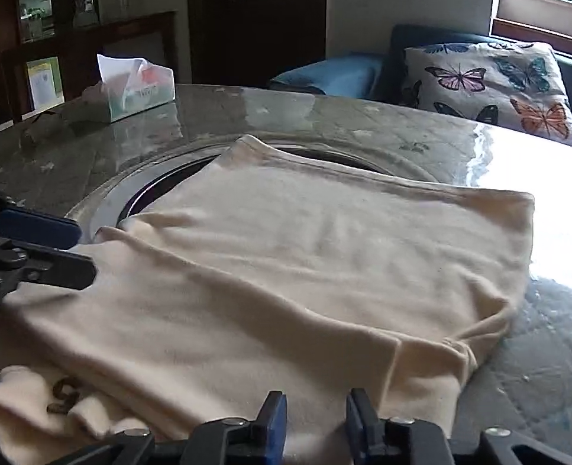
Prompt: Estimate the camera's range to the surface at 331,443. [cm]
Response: 13.9 centimetres or so.

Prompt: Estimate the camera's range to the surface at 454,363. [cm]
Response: 17.3 centimetres or so.

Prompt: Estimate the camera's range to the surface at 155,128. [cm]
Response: 53.7 centimetres or so.

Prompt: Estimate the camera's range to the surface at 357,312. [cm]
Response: 22.7 centimetres or so.

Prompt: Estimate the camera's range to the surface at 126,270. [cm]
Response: 24.8 centimetres or so.

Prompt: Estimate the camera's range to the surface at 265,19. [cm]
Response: 229.2 centimetres or so.

